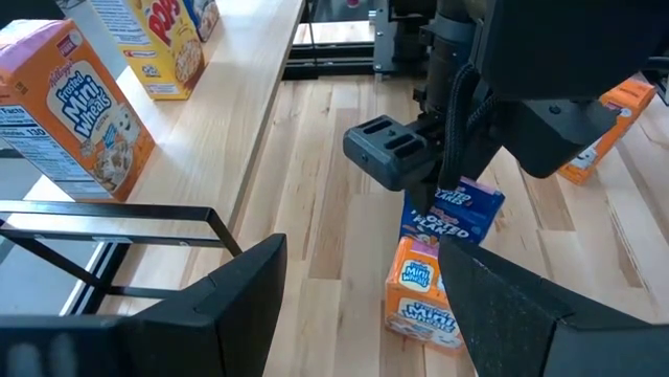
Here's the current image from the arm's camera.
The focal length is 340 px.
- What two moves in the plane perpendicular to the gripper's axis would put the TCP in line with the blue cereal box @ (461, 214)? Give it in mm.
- 91 mm right, 56 mm down
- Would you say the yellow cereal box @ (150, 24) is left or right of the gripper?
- left
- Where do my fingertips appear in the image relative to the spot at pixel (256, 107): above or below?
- below
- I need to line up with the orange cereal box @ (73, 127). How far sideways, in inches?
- 7.5 in left
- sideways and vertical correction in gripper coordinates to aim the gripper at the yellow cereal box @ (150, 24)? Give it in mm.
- 177 mm left, 93 mm up
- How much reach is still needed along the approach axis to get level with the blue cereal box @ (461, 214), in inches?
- 6.1 in
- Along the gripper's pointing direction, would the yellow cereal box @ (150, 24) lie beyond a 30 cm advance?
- nope
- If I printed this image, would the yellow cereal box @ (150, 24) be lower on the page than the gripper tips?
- nope
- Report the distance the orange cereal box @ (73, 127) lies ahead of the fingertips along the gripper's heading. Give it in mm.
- 134 mm
